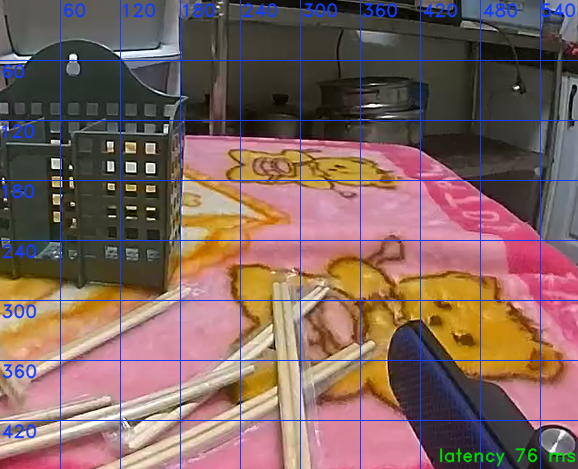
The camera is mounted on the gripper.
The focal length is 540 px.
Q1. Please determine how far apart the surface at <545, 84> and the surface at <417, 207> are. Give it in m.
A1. 1.33 metres

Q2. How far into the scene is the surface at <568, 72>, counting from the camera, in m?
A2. 1.51 metres

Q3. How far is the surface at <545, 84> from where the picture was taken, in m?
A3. 1.59 metres

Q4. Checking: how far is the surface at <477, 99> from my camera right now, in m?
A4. 1.85 metres

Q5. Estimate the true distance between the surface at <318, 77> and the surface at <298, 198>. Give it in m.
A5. 1.03 metres

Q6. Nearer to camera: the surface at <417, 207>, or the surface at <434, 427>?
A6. the surface at <434, 427>

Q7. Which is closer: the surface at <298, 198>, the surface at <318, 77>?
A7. the surface at <298, 198>

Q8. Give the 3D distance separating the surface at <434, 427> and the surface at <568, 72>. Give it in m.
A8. 1.75 metres

